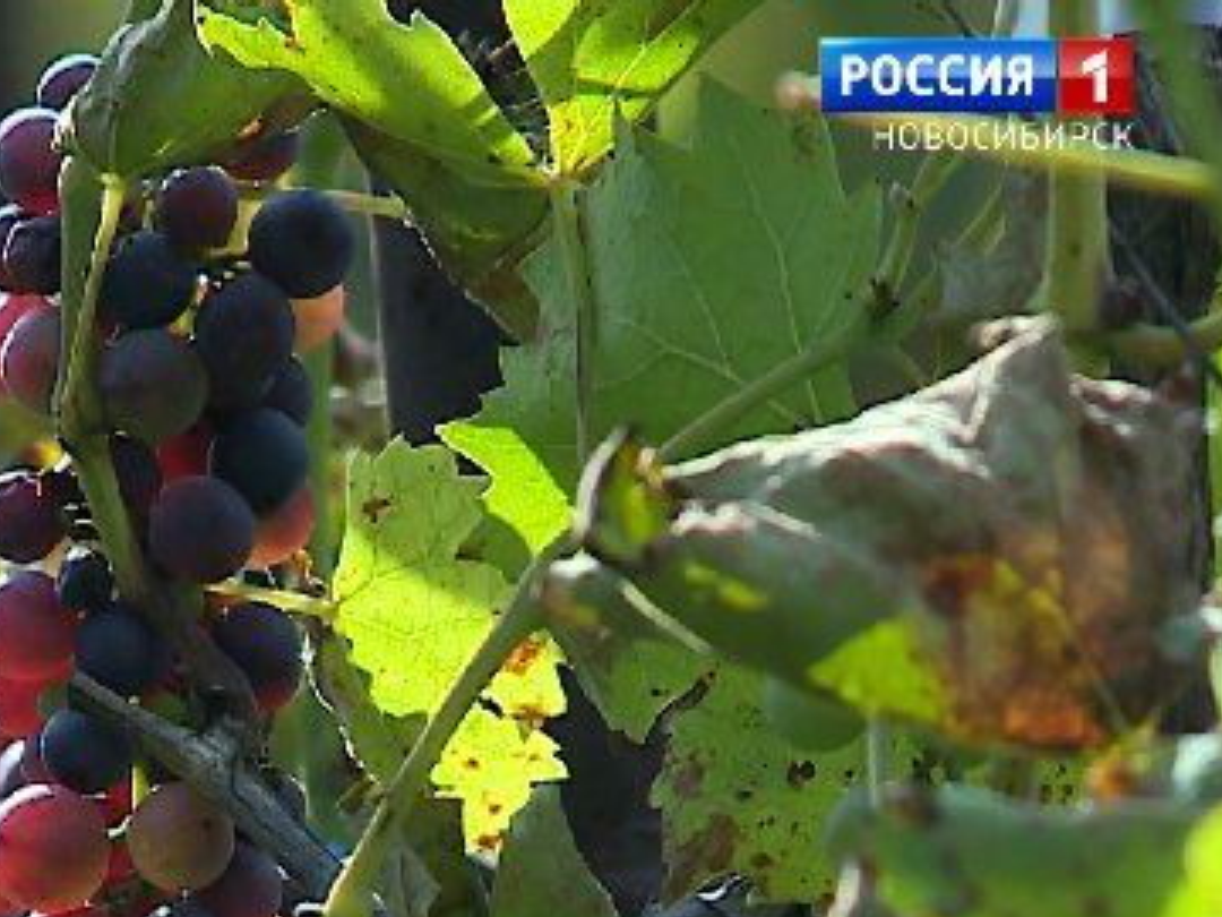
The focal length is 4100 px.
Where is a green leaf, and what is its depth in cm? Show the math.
Pixel: (687, 290)
Opposite edges: (487, 470), (833, 157)
Apparent size = √((833 − 487)² + (470 − 157)²) = 467 px
Physical size ≈ 6.3 cm
Distance = focal length × physical size / apparent size = 4100 × 6.3 / 467 = 55.3 cm
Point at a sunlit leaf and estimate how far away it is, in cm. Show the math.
Pixel: (439, 633)
Opposite edges: (375, 453), (507, 826)
Apparent size = √((507 − 375)² + (826 − 453)²) = 396 px
Physical size ≈ 5.5 cm
Distance = focal length × physical size / apparent size = 4100 × 5.5 / 396 = 56.9 cm
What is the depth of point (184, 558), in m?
0.565
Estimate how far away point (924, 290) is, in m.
0.530
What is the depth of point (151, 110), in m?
0.522
